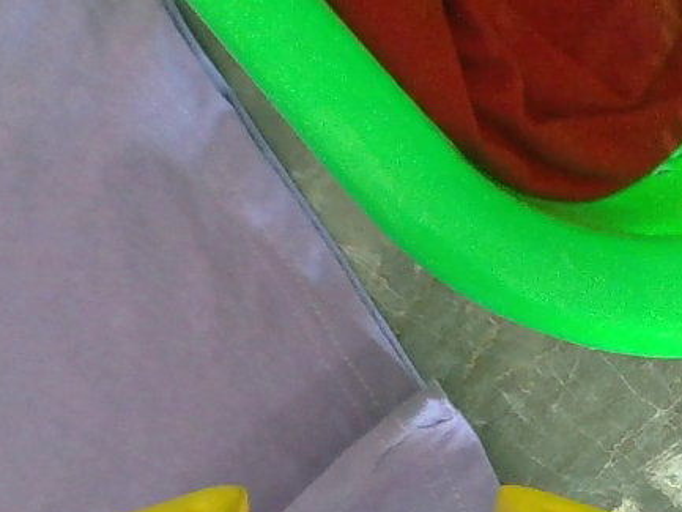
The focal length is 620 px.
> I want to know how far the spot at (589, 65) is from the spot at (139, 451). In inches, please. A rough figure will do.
7 in
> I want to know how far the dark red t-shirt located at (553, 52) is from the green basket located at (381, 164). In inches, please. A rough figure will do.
4 in
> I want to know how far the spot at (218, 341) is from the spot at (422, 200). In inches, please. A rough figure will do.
5 in
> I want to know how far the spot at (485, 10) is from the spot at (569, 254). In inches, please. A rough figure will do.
3 in
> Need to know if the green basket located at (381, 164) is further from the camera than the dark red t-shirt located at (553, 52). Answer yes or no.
no
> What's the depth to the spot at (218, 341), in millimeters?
201 mm
